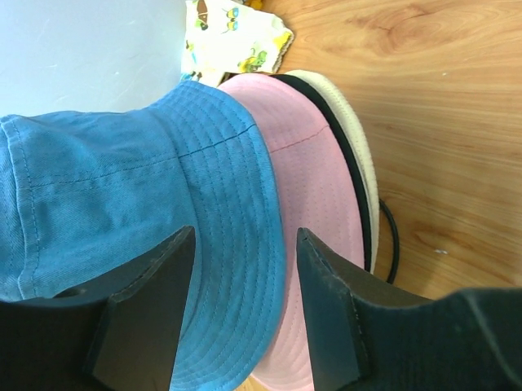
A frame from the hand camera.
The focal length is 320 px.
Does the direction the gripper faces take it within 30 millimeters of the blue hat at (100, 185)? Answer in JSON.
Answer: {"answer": false}
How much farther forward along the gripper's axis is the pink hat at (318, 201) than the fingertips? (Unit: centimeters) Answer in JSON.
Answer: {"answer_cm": 4}
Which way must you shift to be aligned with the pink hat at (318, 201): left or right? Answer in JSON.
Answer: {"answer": "right"}
